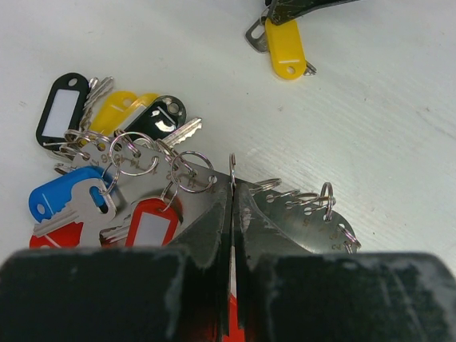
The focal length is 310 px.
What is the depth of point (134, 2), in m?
0.201
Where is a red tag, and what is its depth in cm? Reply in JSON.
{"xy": [154, 225], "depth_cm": 15.9}
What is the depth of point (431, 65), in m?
0.218
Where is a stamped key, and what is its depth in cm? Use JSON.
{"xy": [81, 209], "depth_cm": 16.0}
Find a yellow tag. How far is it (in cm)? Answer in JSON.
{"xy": [283, 37], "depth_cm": 20.1}
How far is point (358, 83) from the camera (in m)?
0.209
